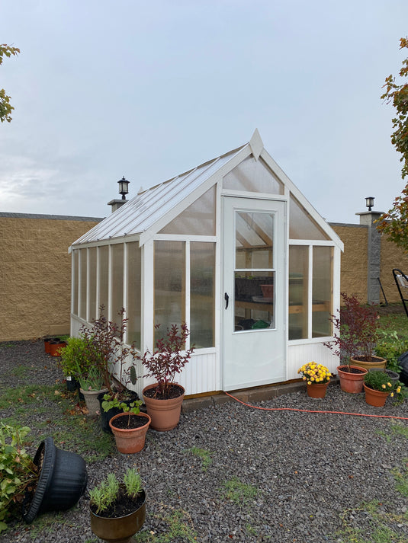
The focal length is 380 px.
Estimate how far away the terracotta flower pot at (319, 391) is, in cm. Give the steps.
Edge pixels: (306, 385), (328, 385)
Physical span: about 29.2 cm
Span in pixels = 328 - 306 = 22 px
Depth = focal length * physical span / span in pixels = 380 * 29.2 / 22 = 504.4 cm
